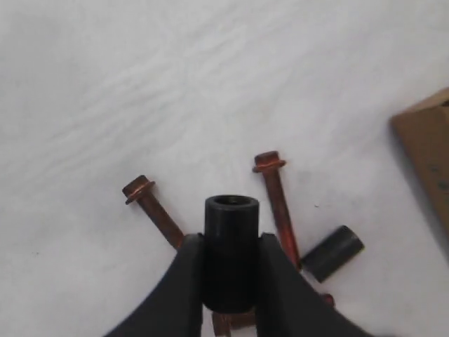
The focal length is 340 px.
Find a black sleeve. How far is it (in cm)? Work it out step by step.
Location: (231, 217)
Opposite edges: (229, 313), (232, 194)
Apparent size = √((232 − 229)² + (313 − 194)²) = 119 px
Physical size ≈ 3.8 cm
Distance = focal length × physical size / apparent size = 340 × 3.8 / 119 = 10.9 cm
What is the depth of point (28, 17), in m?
0.20
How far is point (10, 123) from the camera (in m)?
0.20
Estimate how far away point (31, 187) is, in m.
0.20
